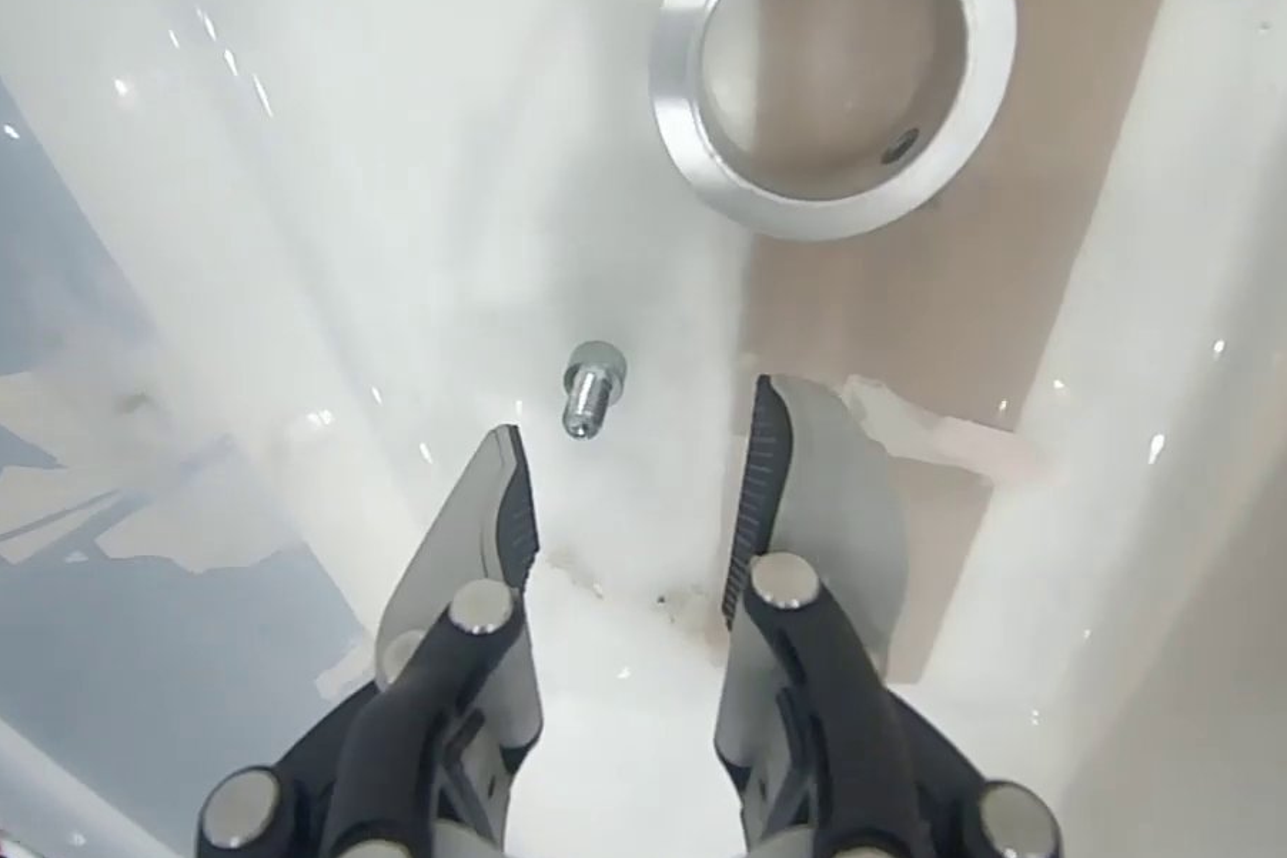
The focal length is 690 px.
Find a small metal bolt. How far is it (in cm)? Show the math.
Position in the image: (594, 371)
Edges: (592, 438), (596, 341)
Span in pixels = √((596 - 592)² + (438 - 341)²) = 97 px
Real span ≈ 2.0 cm
Distance = focal length × real span / span in pixels = 690 × 2.0 / 97 = 14.2 cm
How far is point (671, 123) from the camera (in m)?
0.106
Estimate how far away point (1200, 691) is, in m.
0.169
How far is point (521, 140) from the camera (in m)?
0.120
